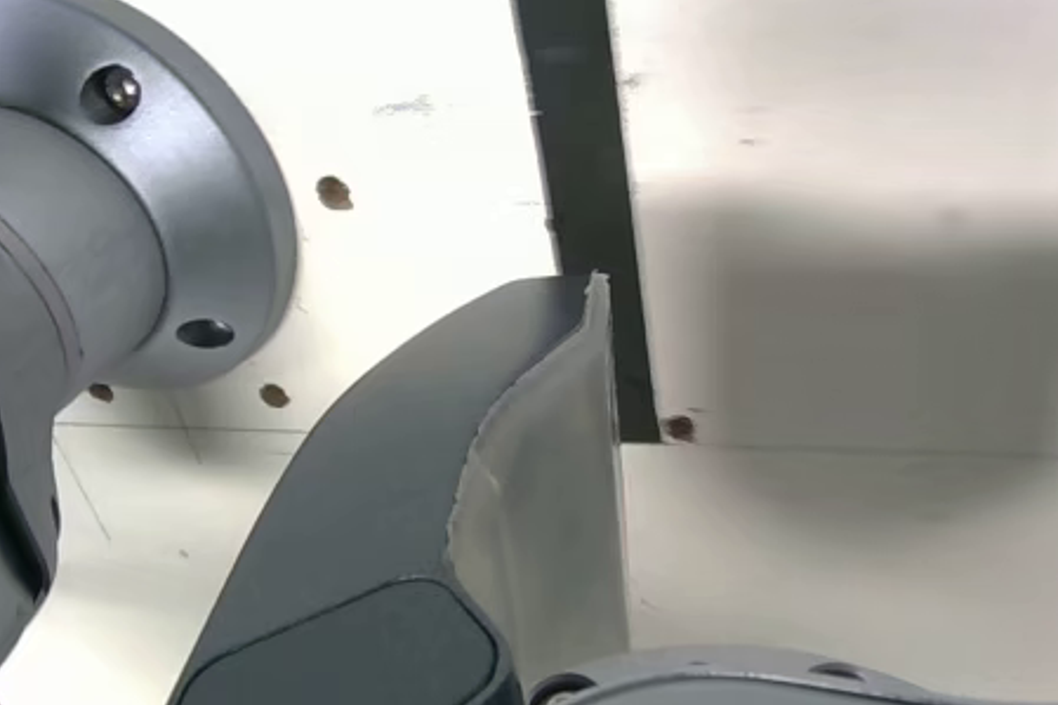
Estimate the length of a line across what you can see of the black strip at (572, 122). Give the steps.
Physical size ≈ 1.9 cm
Edge pixels: (535, 128), (619, 116)
Size in the image = √((619 − 535)² + (128 − 116)²) = 85 px
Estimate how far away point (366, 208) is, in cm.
22.0
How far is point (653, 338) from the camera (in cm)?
22.4
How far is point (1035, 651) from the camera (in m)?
0.257
